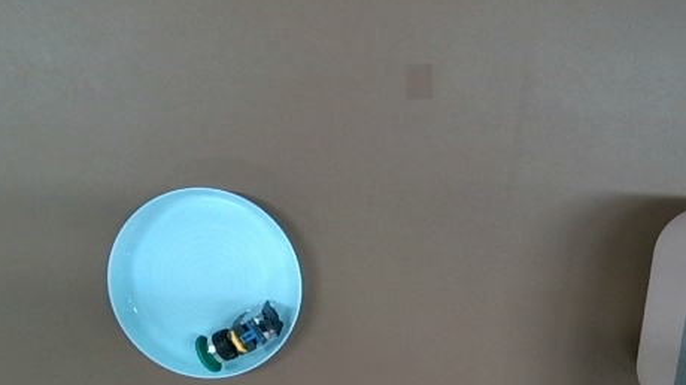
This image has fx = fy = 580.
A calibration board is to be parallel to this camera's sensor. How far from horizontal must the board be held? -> 6°
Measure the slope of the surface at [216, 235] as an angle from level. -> 2°
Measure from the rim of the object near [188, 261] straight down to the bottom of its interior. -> 2 cm
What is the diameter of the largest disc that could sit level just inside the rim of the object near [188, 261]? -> 17 cm
